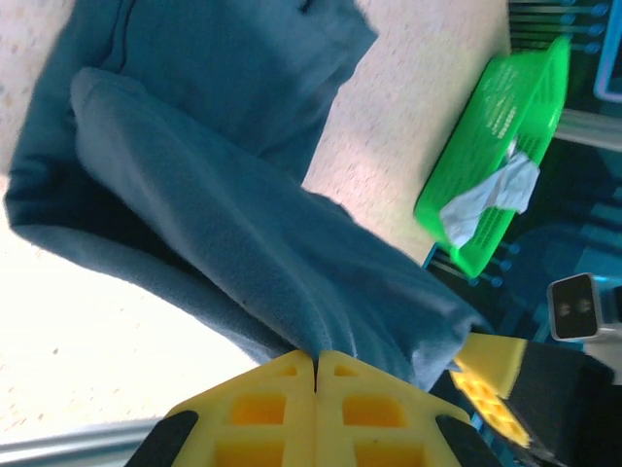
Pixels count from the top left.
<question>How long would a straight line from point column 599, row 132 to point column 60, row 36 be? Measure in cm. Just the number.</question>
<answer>85.7</answer>
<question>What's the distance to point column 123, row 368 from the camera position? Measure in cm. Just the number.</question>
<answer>31.2</answer>
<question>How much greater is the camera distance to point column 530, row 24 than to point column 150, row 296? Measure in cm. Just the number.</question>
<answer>29.6</answer>
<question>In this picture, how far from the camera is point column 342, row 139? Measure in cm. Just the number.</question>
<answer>41.1</answer>
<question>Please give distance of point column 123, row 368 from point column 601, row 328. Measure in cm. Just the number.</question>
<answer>35.0</answer>
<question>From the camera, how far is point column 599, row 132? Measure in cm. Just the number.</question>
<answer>71.1</answer>
